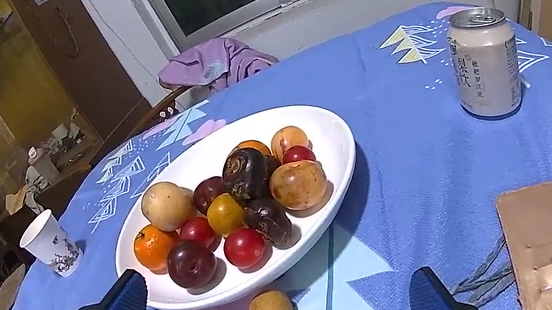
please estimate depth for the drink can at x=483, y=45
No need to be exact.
about 212 mm
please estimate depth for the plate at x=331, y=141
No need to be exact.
about 305 mm
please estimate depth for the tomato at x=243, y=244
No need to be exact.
about 237 mm
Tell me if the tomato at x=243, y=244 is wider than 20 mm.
yes
